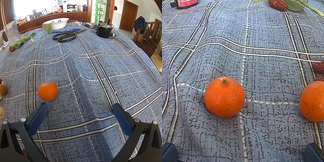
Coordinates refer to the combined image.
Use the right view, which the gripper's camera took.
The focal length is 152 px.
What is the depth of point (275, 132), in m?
0.12
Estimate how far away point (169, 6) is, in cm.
30.5
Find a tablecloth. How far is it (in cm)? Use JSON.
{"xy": [243, 37], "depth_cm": 20.3}
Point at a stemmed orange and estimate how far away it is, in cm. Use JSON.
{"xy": [224, 96], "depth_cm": 11.1}
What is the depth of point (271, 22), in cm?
23.9
